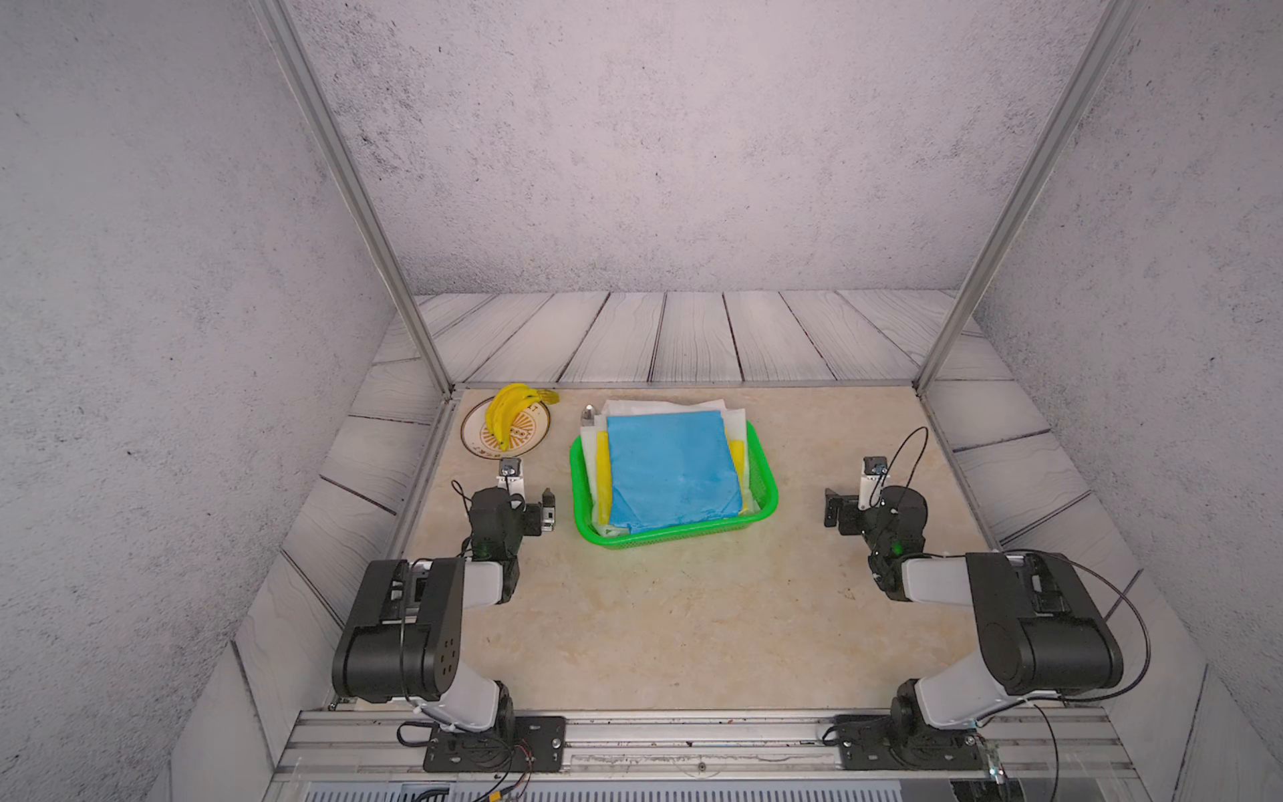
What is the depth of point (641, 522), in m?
0.871
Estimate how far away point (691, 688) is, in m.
0.802
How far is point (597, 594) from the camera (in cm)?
90.6
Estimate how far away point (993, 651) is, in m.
0.485
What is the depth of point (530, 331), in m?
1.154
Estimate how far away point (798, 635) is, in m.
0.851
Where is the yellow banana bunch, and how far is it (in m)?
(508, 399), 1.124 m
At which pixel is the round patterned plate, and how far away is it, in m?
(530, 428), 1.146 m
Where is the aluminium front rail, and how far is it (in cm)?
(797, 754), 74.2 cm
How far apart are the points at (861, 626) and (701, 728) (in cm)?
31.8
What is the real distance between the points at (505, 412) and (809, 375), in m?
0.738
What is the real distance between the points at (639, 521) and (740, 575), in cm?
21.6
